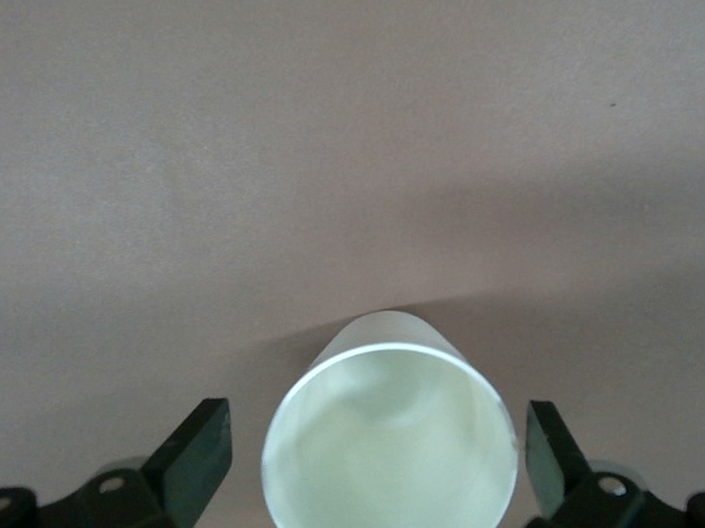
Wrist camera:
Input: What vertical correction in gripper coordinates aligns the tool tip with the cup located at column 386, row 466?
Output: 3.4 cm down
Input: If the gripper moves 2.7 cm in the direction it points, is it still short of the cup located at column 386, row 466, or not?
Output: yes
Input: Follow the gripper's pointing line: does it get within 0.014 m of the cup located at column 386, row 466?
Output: no
